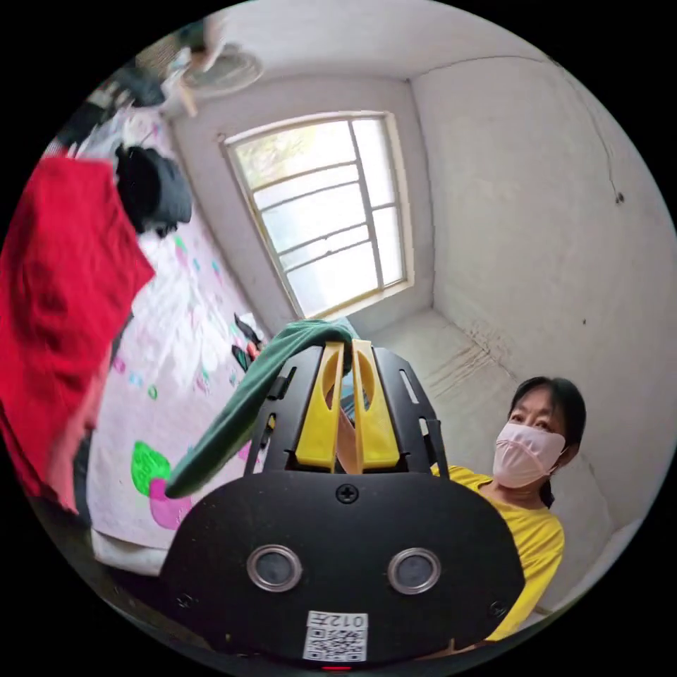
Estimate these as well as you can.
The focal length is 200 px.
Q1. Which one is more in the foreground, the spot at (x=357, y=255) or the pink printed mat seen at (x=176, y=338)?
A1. the pink printed mat seen at (x=176, y=338)

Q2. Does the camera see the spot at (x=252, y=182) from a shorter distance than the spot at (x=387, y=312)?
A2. yes

